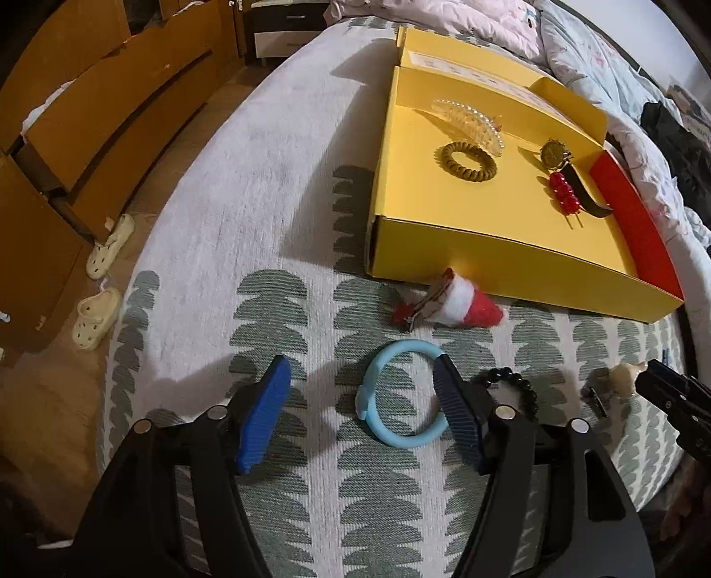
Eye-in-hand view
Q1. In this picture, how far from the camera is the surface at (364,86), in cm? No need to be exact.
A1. roughly 27 cm

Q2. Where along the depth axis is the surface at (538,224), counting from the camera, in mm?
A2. roughly 199 mm

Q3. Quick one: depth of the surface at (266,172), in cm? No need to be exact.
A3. roughly 20 cm

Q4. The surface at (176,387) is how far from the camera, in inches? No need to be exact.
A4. roughly 5 in

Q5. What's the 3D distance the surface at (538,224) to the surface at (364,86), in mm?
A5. roughly 257 mm

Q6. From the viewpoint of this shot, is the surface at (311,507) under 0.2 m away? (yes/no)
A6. yes

